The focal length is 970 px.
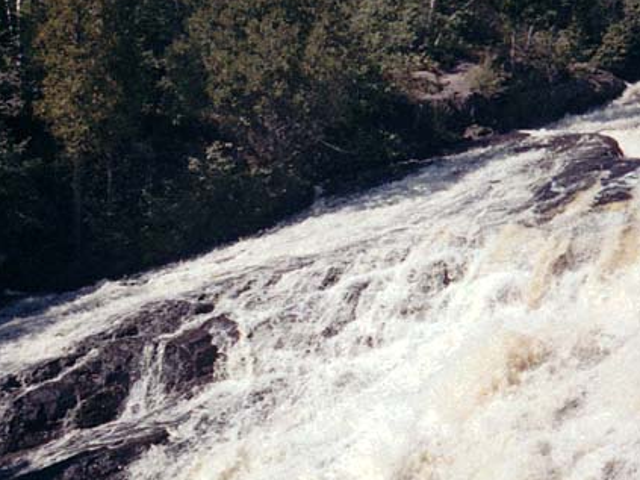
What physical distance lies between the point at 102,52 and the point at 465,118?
12973 mm

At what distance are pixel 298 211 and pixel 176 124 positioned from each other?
4.58 metres

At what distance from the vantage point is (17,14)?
27938mm

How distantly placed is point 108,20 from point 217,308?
8.74 m

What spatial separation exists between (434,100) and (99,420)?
1791 cm

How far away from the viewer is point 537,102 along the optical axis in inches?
1319

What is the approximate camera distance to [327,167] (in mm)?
28638

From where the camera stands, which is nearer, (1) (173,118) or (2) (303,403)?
(2) (303,403)

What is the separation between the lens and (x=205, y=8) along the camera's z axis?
27776 mm

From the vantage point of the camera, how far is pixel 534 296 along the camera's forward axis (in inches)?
698

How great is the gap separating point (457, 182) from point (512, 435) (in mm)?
12339

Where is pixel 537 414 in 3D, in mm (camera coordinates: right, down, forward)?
(3347, 2672, 14633)

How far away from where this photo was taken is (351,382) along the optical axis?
1719 centimetres

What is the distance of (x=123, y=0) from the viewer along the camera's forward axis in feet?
82.5

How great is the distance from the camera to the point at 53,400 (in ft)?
58.8

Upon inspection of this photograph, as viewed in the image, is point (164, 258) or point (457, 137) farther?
point (457, 137)

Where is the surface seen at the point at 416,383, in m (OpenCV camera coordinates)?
(1.67, 2.48, 16.55)

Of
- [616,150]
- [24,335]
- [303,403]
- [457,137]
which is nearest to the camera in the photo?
[303,403]

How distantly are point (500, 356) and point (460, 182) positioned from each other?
34.8 ft

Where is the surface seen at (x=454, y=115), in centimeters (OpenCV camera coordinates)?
(446, -409, 3186)

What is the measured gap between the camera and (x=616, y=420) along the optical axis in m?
14.1

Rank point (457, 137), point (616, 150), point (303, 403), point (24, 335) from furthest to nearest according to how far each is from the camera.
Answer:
point (457, 137), point (616, 150), point (24, 335), point (303, 403)

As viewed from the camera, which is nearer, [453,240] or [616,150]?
[453,240]
